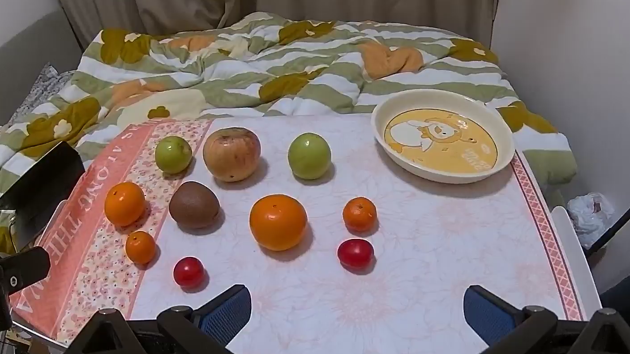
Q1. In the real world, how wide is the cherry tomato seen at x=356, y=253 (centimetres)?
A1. ~3.5 cm

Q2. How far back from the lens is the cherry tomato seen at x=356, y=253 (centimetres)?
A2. ~31.9 cm

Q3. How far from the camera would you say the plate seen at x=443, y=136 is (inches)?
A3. ~18.3 in

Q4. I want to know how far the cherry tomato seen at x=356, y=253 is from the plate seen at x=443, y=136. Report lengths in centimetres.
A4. ~24.4 cm

